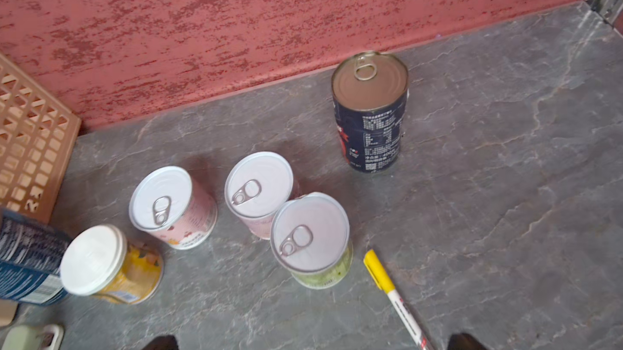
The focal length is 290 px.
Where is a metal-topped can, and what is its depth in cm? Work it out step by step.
Pixel: (371, 77)
Opposite edges: (335, 111), (404, 111)
Span in the image = 404 - 335 = 69 px
Physical span ≈ 6.7 cm
Depth = focal length · physical span / span in the image = 290 · 6.7 / 69 = 28.2 cm
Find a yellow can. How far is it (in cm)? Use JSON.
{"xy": [113, 269], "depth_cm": 28.2}
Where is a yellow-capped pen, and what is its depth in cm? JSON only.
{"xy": [377, 271], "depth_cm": 29.1}
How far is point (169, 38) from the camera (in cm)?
41.8
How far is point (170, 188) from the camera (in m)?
0.329
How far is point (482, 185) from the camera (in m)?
0.320
